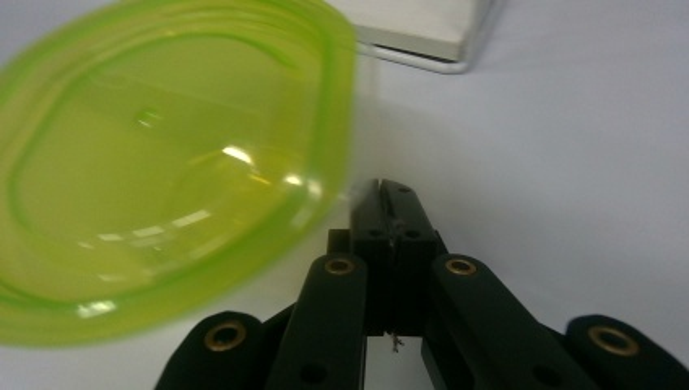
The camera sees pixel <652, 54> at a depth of 15 centimetres.
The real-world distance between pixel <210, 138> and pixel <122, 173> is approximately 4 centimetres.
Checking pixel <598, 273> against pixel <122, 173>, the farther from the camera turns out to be pixel <122, 173>.
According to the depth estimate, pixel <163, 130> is 16 centimetres from the camera.
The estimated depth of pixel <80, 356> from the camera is 12 centimetres.
